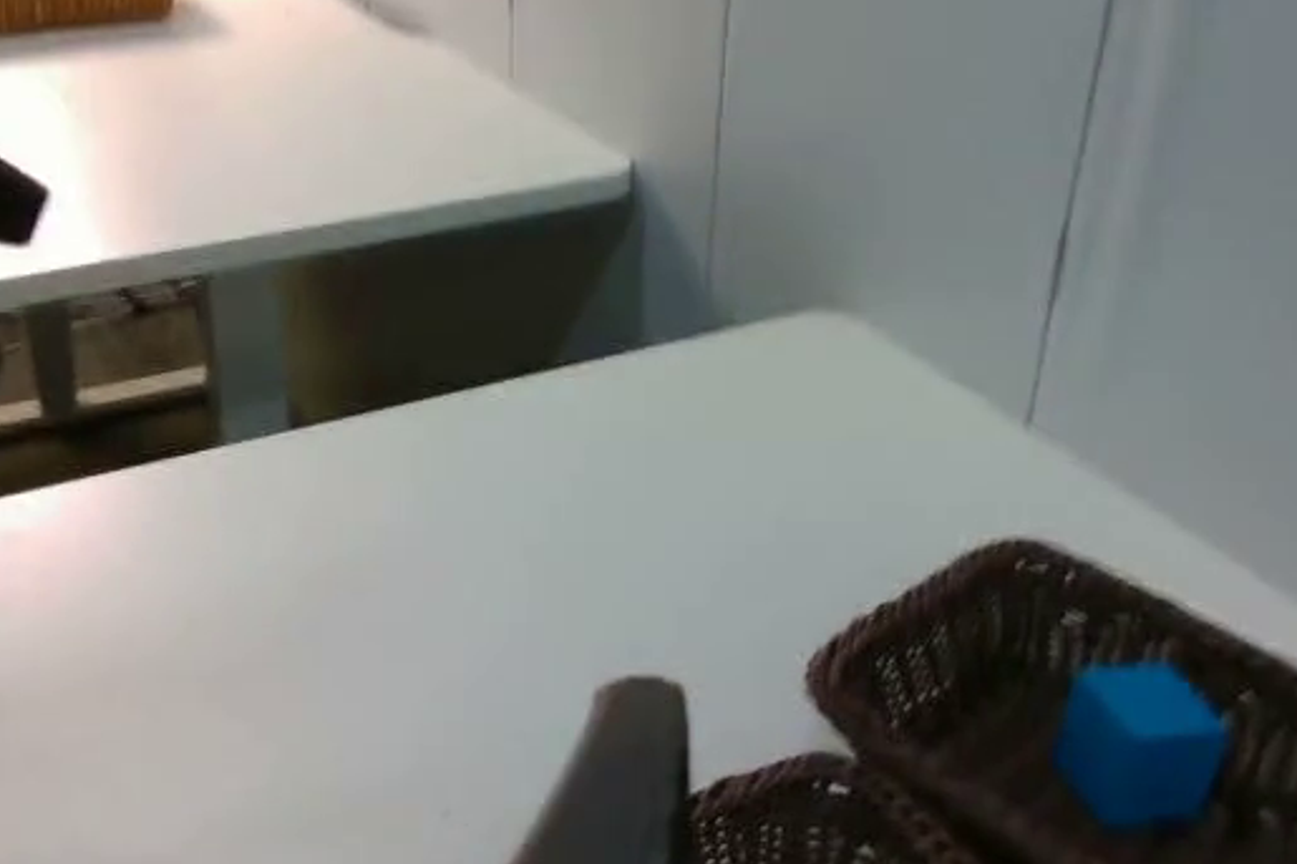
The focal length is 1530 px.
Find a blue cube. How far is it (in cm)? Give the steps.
Location: (1144, 741)
Edges: (1056, 746), (1227, 746)
Span in pixels = 1227 - 1056 = 171 px
Actual span: about 7.4 cm
Distance = focal length * actual span / span in pixels = 1530 * 7.4 / 171 = 66.2 cm
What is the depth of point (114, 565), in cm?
84.5
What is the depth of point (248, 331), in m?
1.38
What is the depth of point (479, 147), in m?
1.44
